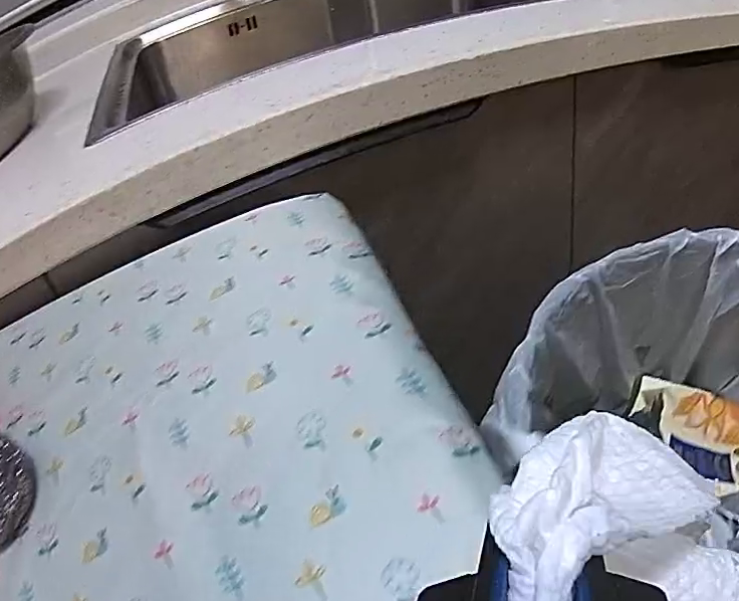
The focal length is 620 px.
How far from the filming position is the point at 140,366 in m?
0.39

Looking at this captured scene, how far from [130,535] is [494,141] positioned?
0.44 m

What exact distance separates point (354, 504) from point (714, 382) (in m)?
0.31

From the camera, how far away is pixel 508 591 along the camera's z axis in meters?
0.09

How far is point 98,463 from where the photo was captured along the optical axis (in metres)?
0.33

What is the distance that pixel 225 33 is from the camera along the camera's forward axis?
855mm

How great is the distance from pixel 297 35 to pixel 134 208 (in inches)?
21.11

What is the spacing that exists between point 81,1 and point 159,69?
0.735 feet

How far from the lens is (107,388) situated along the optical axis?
38.0cm

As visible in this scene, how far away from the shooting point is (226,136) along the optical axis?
0.46 m

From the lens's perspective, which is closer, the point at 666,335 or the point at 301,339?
the point at 301,339

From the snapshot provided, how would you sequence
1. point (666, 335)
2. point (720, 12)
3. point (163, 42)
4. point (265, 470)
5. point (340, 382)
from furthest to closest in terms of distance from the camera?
point (163, 42)
point (720, 12)
point (666, 335)
point (340, 382)
point (265, 470)

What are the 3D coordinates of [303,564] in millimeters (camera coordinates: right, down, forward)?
(-34, 115, 258)

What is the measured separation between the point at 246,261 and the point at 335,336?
0.12 m

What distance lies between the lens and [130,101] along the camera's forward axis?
0.66 metres

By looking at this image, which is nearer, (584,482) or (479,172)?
(584,482)

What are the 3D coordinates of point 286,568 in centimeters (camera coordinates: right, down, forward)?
(-4.2, 11.7, 25.9)

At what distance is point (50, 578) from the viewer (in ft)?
0.93

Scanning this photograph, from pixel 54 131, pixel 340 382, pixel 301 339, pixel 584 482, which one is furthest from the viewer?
pixel 54 131

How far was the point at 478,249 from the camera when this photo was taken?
62.9 cm

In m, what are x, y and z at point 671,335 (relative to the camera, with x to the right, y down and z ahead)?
(0.211, 0.022, 0.398)

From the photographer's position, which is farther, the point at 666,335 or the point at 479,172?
the point at 479,172

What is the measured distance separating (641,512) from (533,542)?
23mm
